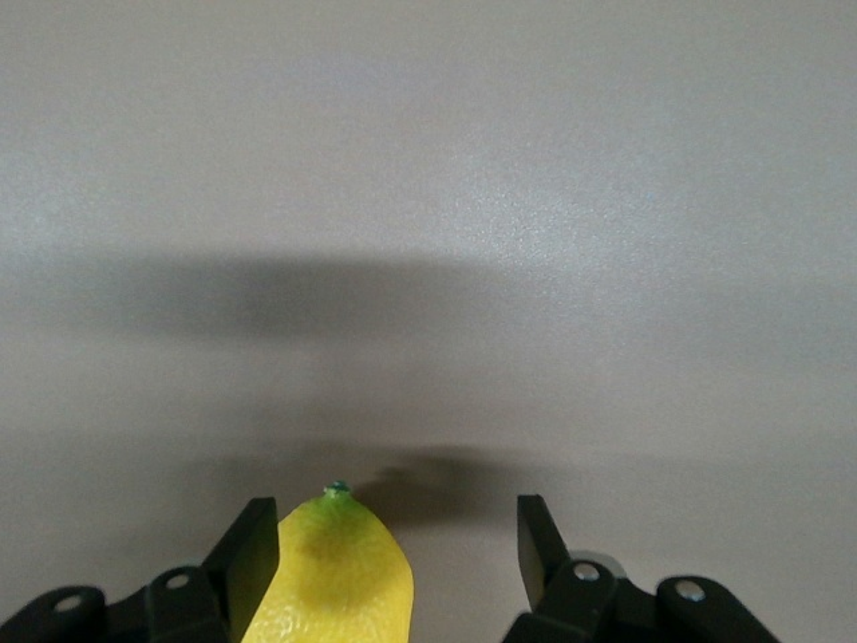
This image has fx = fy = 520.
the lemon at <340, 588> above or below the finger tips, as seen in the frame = below
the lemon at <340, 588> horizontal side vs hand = left
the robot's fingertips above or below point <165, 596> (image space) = above
